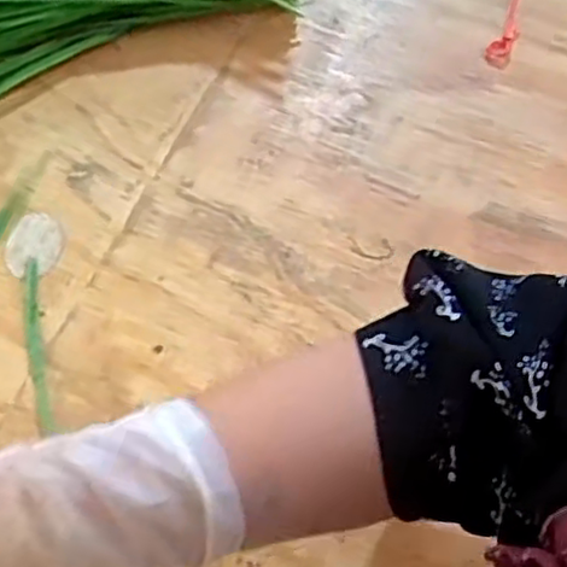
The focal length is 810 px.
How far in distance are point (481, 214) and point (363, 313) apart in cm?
11.4

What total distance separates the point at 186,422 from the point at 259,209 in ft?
0.819

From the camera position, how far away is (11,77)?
568 millimetres

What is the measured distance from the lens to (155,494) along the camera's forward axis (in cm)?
28.5

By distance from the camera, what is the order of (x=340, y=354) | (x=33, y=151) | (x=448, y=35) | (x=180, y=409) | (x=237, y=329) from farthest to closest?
(x=448, y=35)
(x=33, y=151)
(x=237, y=329)
(x=340, y=354)
(x=180, y=409)

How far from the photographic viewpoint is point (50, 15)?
0.571 metres

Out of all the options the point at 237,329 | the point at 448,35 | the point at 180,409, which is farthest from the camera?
the point at 448,35

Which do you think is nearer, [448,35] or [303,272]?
[303,272]

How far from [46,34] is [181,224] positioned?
0.175 metres

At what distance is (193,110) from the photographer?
0.564 m

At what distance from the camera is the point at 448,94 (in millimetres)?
582

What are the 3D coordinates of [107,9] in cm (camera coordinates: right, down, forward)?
(-12.2, -19.2, 57.4)

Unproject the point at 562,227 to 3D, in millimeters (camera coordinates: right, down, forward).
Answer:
(190, -38, 537)

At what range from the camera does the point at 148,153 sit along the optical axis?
1.787 ft

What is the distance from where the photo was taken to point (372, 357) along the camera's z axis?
33.0cm

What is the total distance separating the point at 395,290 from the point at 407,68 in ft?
0.611

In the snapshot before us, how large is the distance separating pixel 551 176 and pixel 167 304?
0.907 feet

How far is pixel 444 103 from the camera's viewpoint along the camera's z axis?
57.9 cm

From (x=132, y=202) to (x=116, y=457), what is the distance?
26.7 centimetres

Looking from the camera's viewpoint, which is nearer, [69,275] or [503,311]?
[503,311]

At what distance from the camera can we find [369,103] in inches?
22.47

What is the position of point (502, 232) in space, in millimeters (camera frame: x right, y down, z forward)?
(146, -34, 531)
